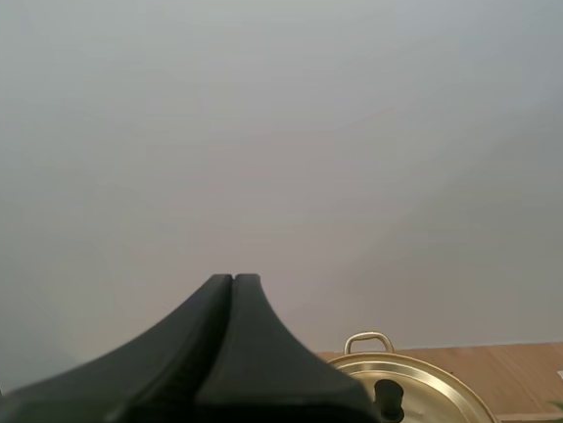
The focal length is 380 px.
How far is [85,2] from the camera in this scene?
1.419 feet

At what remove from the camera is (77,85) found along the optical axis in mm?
456

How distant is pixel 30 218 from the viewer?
504mm

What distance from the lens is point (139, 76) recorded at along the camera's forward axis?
0.45 meters

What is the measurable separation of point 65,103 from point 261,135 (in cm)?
24.7

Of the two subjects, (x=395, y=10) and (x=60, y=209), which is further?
(x=60, y=209)

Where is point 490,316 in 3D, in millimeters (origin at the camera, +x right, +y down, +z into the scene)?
(284, 143, 519)

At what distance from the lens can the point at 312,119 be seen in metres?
0.46

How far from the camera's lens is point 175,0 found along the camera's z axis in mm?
428

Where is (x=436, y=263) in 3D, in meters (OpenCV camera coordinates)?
(0.203, 0.069, 0.503)

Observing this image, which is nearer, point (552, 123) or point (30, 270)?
point (552, 123)

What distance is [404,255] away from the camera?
0.50 meters

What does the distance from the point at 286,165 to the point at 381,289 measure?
210mm

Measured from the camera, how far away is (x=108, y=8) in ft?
1.42

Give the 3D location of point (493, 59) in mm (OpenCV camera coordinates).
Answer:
(243, -175, 432)

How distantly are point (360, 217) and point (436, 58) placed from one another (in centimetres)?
20.7

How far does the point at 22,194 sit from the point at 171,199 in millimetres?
201

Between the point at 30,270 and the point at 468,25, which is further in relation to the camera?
the point at 30,270

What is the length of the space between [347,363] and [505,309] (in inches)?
10.53

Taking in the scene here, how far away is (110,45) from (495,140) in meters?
0.47

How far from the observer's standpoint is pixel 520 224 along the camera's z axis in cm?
48.4
